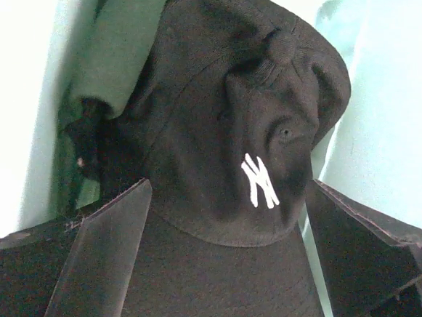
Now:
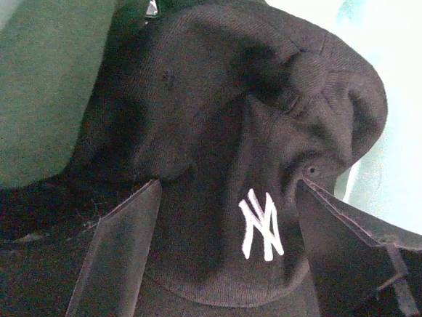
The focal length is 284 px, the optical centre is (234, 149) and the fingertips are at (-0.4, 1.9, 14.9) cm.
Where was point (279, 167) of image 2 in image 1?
[262, 131]
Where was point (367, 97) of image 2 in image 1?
[330, 72]
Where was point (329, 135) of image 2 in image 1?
[298, 100]
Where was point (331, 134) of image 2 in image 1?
[299, 99]
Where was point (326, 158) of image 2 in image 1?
[296, 120]
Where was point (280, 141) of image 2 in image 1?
[260, 108]
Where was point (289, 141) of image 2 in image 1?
[267, 107]
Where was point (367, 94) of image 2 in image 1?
[329, 69]
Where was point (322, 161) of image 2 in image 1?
[293, 123]
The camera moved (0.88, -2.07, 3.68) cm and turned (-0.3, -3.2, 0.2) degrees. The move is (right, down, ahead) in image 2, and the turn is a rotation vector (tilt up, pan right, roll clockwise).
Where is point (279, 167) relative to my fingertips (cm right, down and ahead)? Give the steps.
Match in image 1: (262, 131)
Lens distortion: small
Without the rotation = (262, 131) rotated by (0.3, 3.2, -0.2) degrees = (278, 129)
Disparity in y = 129 - 167 = -38 px
Pixels from centre = 129 - 149 = -20 px
Depth = (focal length × move down - pixels from centre × move ahead) / disparity = (284 × (-2.07) - (-20) × 3.68) / (-38) = (-587.88 - (-73.6)) / (-38) = -514.28 / (-38) = 13.5 cm
Right of the camera = (x - centre x) × depth / focal length = (279 - 234) × 13.5 / 284 = 2.1 cm
Down from the camera = (y - centre y) × depth / focal length = (167 - 149) × 13.5 / 284 = 0.9 cm
Offset = (right, down, depth) - fingertips = (2.1, 0.9, 13.5) - (-0.4, 1.9, 14.9) = (2.5, -1.0, -1.4) cm
Is that point where the fingertips would close? maybe
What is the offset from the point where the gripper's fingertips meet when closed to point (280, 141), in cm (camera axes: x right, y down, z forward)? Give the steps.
Match in image 1: (260, 108)
Lens distortion: small
Without the rotation = (260, 108) rotated by (0.3, 3.2, -0.2) degrees = (276, 106)
Disparity in y = 106 - 141 = -35 px
Pixels from centre = 106 - 149 = -43 px
Depth = (focal length × move down - pixels from centre × move ahead) / disparity = (284 × (-2.07) - (-43) × 3.68) / (-35) = (-587.88 - (-158.24)) / (-35) = -429.64 / (-35) = 12.3 cm
Right of the camera = (x - centre x) × depth / focal length = (280 - 234) × 12.3 / 284 = 2.0 cm
Down from the camera = (y - centre y) × depth / focal length = (141 - 149) × 12.3 / 284 = -0.3 cm
Offset = (right, down, depth) - fingertips = (2.0, -0.3, 12.3) - (-0.4, 1.9, 14.9) = (2.4, -2.2, -2.6) cm
Is that point where the fingertips would close? no
